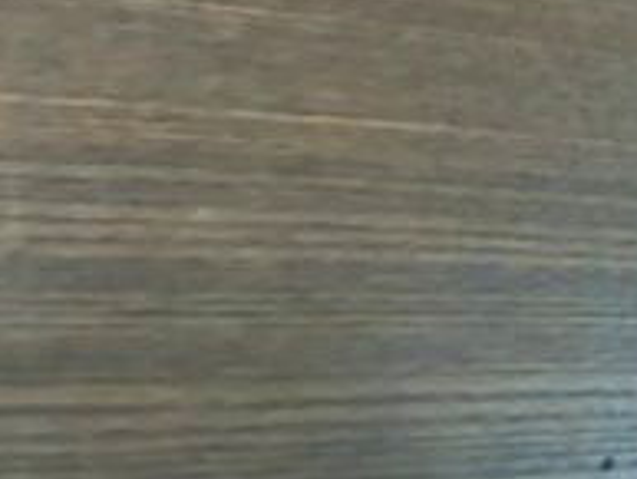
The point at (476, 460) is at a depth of 13.1 cm.
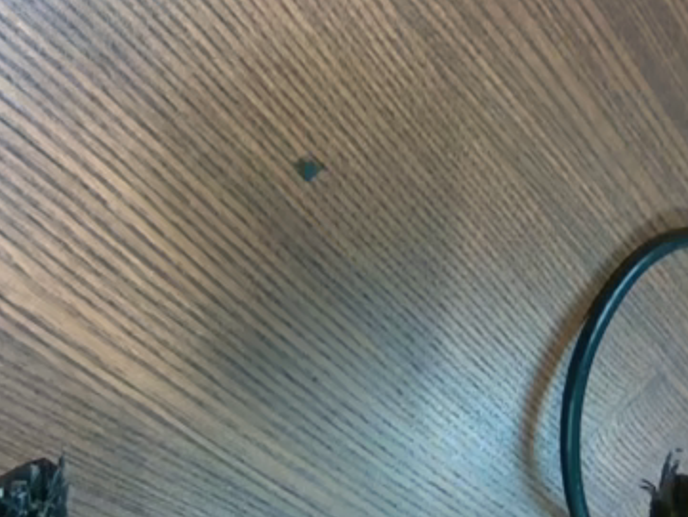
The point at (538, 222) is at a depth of 15.6 cm.
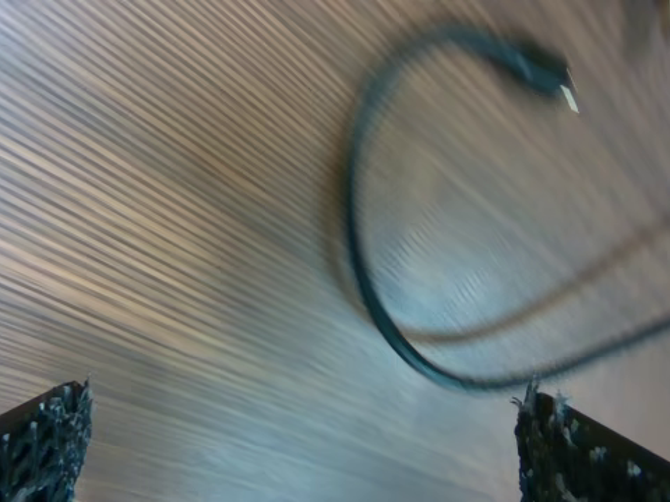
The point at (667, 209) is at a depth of 20.8 cm.
